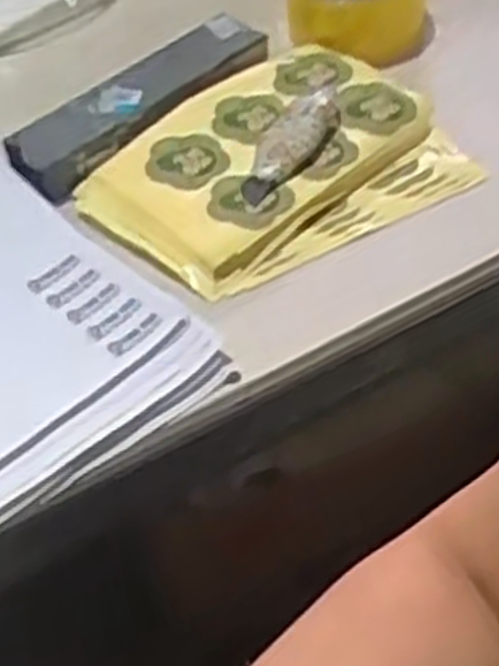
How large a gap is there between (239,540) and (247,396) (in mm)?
355

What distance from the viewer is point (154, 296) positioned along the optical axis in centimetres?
64.5

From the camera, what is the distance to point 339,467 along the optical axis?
0.940 m

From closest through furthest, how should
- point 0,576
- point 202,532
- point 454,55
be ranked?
point 0,576
point 454,55
point 202,532

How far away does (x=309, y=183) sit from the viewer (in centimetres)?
70.5

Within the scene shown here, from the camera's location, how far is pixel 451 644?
36.5cm

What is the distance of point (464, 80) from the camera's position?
811mm

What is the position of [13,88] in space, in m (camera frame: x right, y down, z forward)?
(-0.192, -0.195, 0.912)

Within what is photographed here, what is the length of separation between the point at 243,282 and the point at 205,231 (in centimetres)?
4.2

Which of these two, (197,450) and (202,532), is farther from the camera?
(202,532)

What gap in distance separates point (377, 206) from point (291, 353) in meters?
0.137

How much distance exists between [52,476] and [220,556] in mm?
405

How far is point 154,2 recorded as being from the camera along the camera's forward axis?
3.072 feet

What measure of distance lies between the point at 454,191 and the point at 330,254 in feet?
0.328

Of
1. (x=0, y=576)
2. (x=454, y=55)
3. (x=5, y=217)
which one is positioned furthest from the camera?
(x=454, y=55)

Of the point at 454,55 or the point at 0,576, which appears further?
the point at 454,55

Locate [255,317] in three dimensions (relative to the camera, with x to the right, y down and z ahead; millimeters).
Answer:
(4, -8, 647)

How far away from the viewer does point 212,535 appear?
93.3cm

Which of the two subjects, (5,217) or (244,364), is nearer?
(244,364)

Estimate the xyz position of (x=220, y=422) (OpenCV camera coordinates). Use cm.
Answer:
(-1.7, 5.3, 62.9)

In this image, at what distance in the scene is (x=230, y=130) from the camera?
0.746m

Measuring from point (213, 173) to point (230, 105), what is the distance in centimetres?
7.0

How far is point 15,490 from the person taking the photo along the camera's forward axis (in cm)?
56.5
